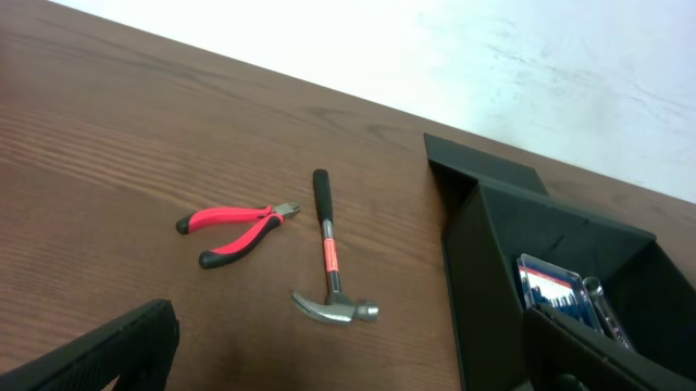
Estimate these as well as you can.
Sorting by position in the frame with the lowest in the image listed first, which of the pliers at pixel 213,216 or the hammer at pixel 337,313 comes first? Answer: the hammer
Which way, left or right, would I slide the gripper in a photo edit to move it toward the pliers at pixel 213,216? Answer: left
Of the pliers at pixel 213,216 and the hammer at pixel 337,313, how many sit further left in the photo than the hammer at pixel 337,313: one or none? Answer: one
